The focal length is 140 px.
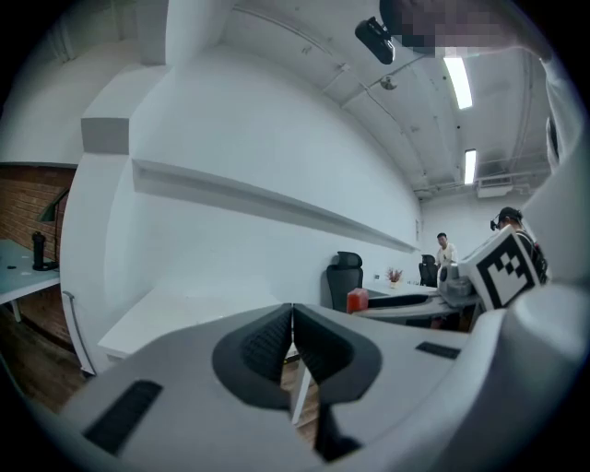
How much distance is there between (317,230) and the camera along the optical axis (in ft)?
4.08

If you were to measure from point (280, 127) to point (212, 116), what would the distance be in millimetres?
501

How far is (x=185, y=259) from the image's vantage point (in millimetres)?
702

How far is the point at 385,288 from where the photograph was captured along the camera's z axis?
1449 mm

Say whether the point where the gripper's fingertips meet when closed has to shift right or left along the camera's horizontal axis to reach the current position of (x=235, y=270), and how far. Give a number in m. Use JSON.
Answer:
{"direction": "left", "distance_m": 0.403}

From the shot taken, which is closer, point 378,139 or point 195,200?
point 195,200

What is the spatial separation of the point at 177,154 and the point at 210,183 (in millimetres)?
272

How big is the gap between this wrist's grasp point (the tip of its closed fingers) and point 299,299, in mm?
1117

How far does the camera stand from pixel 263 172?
832 millimetres

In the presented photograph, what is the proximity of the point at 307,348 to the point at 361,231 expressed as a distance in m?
1.75

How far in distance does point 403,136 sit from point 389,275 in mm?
2212

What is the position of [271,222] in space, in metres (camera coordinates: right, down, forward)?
(-0.176, -0.096, 1.009)

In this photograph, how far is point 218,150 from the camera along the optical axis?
2.244 ft

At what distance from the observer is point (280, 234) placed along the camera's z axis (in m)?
1.05

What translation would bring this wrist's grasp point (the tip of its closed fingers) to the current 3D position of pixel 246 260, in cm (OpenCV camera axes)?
(-33.9, 11.5, 79.5)

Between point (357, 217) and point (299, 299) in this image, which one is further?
point (357, 217)

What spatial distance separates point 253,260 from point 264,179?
546mm

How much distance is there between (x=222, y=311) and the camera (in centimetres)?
59.2

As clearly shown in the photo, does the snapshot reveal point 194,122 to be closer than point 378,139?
Yes

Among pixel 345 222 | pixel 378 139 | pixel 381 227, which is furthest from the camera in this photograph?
pixel 378 139

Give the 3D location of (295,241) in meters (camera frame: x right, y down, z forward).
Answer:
(0.000, 0.052, 1.113)

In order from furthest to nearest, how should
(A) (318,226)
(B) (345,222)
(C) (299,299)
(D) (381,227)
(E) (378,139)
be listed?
(E) (378,139)
(D) (381,227)
(B) (345,222)
(A) (318,226)
(C) (299,299)

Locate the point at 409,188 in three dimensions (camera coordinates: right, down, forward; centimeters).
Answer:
(286.1, -118.2, 281.3)

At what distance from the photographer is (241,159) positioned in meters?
0.76

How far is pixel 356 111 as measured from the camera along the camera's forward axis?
4.829 feet

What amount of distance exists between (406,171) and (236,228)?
11.688 feet

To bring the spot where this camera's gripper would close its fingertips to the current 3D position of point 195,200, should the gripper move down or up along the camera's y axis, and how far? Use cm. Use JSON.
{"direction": "up", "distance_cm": 27.1}
